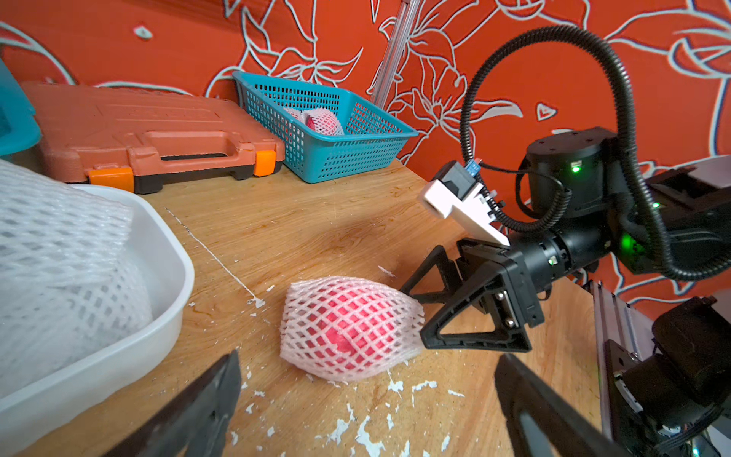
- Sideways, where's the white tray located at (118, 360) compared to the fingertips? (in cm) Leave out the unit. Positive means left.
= +14.8
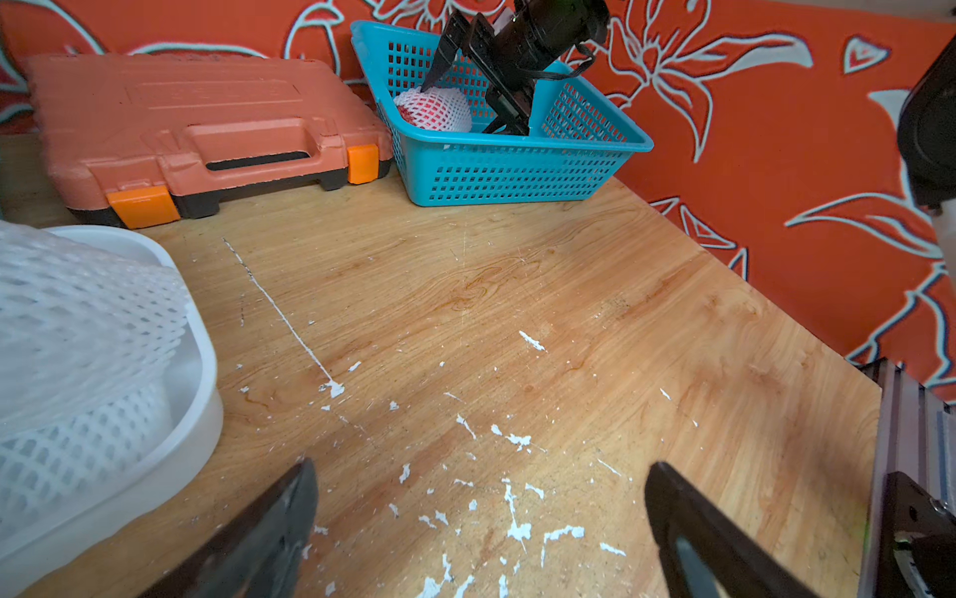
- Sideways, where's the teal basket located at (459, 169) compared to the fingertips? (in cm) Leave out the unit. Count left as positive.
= +2.5
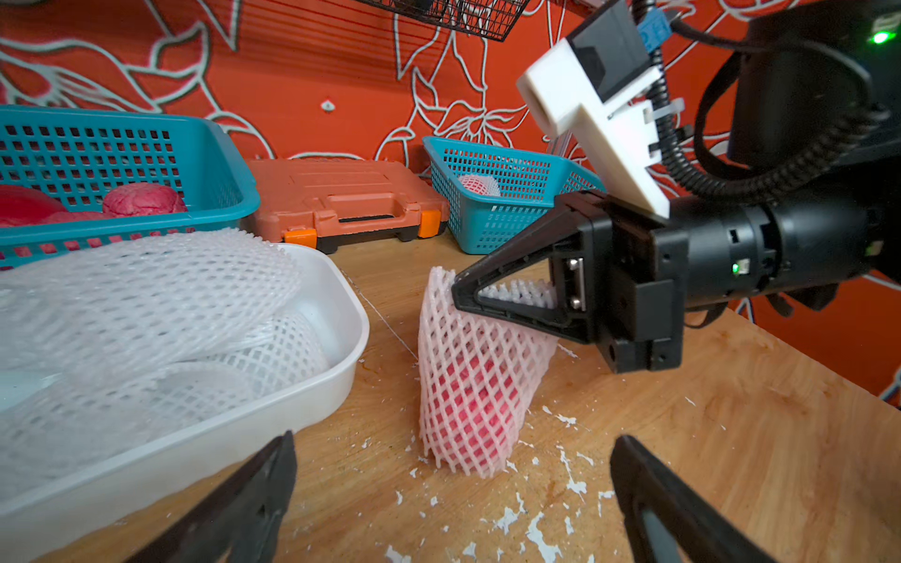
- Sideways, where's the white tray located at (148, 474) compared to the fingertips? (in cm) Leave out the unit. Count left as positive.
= +15.7
